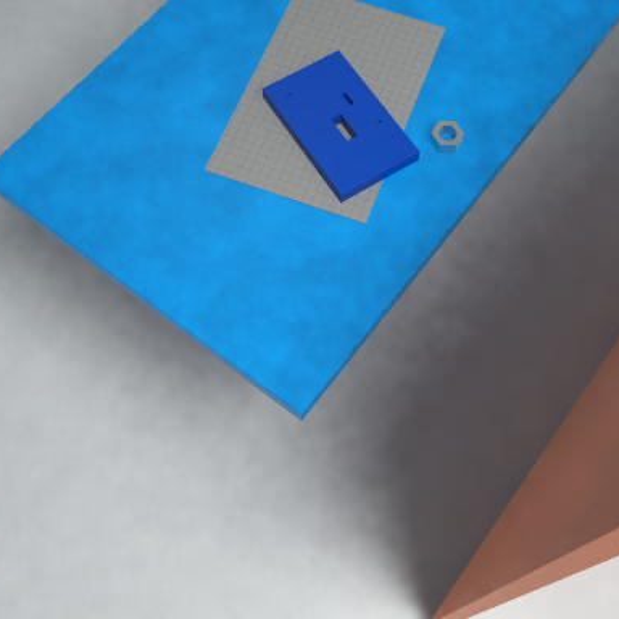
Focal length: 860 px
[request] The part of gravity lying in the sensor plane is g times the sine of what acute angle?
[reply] 23 degrees
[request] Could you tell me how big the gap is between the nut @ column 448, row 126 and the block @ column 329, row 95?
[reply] 3.0 cm
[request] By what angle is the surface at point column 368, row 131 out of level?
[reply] 0 degrees
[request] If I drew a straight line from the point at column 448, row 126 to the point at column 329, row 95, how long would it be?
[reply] 16.8 cm
